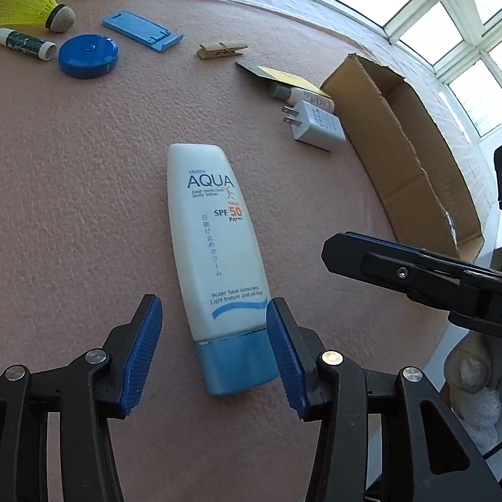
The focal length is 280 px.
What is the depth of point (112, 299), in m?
0.14
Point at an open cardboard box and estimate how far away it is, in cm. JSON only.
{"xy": [410, 157], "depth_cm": 21.1}
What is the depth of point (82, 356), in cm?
7.2
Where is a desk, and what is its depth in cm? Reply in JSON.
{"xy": [6, 213], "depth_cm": 12.7}
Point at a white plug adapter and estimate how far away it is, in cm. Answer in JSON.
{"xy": [318, 126], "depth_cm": 22.2}
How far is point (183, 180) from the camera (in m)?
0.15
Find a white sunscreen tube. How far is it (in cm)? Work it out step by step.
Location: (213, 254)
Edge pixels: (177, 274), (261, 255)
Apparent size = √((261 − 177)² + (274 − 255)²) = 86 px
Physical size ≈ 4.5 cm
Depth = focal length × physical size / apparent size = 280 × 4.5 / 86 = 14.7 cm
